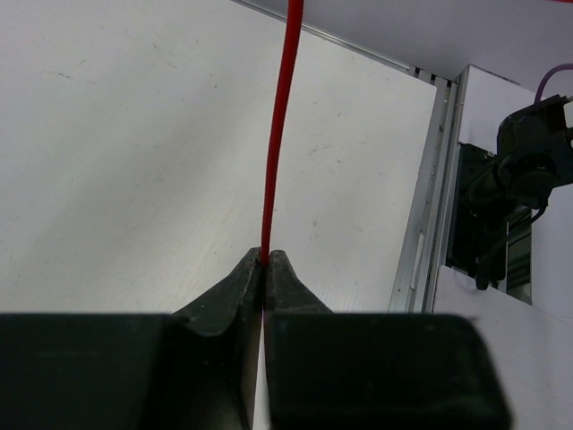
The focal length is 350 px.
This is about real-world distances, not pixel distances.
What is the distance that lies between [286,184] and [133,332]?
1.292 feet

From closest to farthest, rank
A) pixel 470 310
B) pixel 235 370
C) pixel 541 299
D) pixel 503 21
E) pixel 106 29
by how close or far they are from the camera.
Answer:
pixel 235 370, pixel 470 310, pixel 541 299, pixel 106 29, pixel 503 21

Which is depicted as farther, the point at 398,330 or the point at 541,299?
the point at 541,299

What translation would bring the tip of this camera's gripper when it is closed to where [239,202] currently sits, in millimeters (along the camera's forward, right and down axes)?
(252, -41, -35)

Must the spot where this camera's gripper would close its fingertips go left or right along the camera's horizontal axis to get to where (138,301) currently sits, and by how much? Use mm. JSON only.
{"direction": "left", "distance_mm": 129}

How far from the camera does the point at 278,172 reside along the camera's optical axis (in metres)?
0.431

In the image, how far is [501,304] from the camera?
1.325 ft

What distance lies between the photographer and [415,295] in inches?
15.54

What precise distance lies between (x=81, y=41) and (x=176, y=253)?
1.104ft

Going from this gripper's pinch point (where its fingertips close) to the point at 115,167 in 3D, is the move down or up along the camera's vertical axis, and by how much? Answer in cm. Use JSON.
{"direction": "up", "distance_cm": 7.3}

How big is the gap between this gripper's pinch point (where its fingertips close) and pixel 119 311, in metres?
0.236

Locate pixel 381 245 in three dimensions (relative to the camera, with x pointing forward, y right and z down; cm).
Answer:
(41.0, 11.9, 3.1)

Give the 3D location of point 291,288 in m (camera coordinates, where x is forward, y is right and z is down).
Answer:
(0.099, 0.003, 0.020)

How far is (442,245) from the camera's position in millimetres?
423

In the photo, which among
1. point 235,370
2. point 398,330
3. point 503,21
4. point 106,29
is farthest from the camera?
point 503,21

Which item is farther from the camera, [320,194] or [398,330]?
[320,194]

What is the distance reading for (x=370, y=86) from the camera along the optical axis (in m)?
0.537

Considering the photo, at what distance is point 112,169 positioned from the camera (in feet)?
1.280

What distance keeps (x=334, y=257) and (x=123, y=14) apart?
0.464 metres

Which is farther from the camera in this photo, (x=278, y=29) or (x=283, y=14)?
(x=283, y=14)

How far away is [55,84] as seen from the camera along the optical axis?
429 millimetres

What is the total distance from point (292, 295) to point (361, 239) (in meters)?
0.327

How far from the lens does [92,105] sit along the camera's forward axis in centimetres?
42.5

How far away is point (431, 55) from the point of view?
1.989ft

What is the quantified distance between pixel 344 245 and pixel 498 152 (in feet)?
0.643

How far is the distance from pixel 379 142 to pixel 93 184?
362 mm

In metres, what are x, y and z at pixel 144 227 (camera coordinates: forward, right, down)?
(0.366, -0.141, 0.010)
